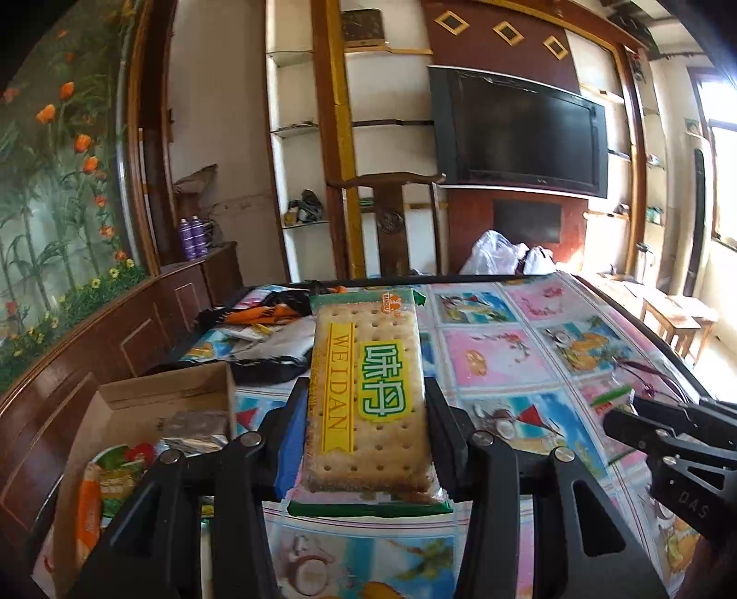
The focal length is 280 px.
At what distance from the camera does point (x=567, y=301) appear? roughly 16.6 inches
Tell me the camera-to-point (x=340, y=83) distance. roughly 44.5 inches
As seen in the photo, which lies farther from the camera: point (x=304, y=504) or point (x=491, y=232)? point (x=491, y=232)
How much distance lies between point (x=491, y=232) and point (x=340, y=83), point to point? roughly 46.1 inches
